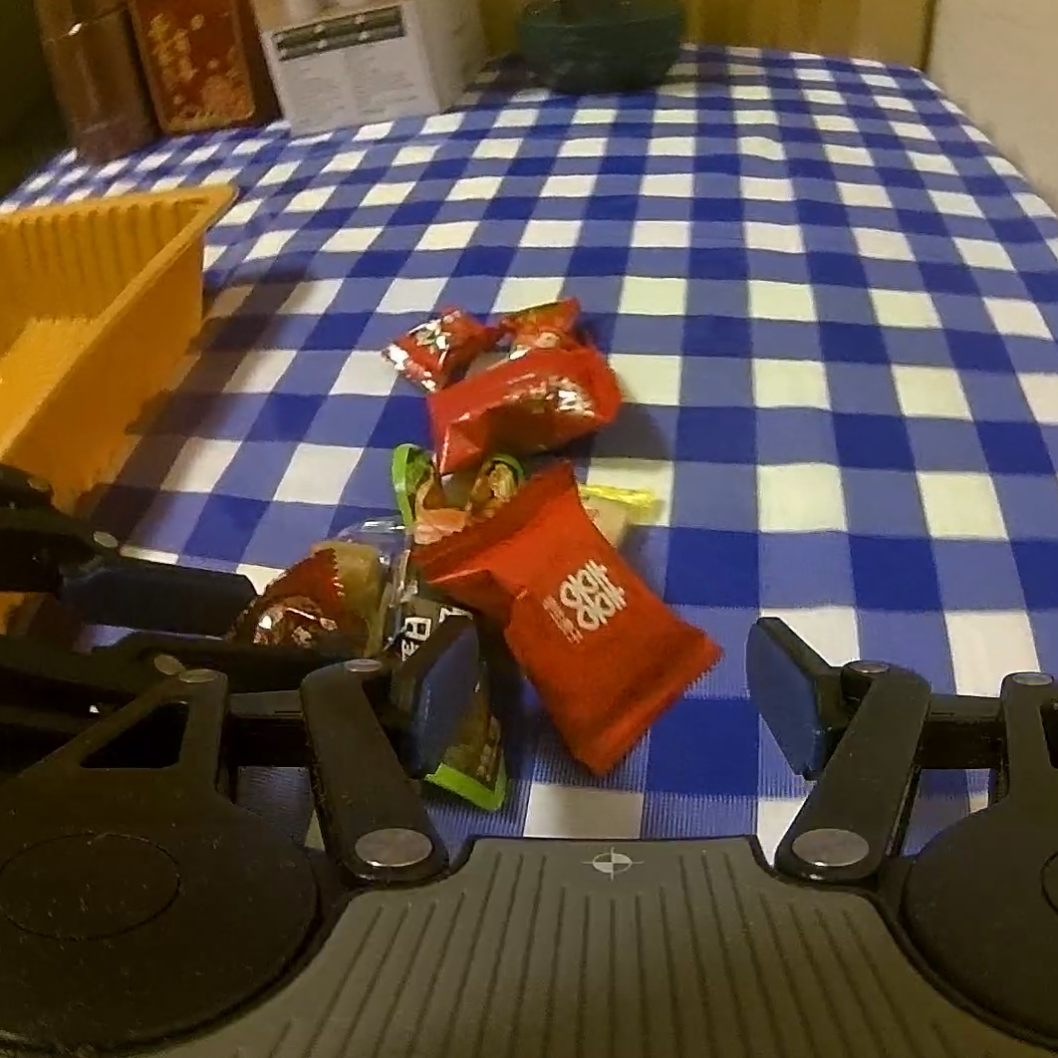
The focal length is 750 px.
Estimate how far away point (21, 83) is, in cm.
64.3
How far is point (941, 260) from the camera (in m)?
0.333
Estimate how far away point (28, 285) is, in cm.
34.2
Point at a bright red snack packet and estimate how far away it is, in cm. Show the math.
Location: (599, 644)
Opposite edges: (492, 517), (658, 715)
Size in the image = √((658 - 492)² + (715 - 517)²) = 258 px
True size ≈ 6.5 cm
Distance from the camera = focal length · true size / size in the image = 750 · 6.5 / 258 = 18.9 cm
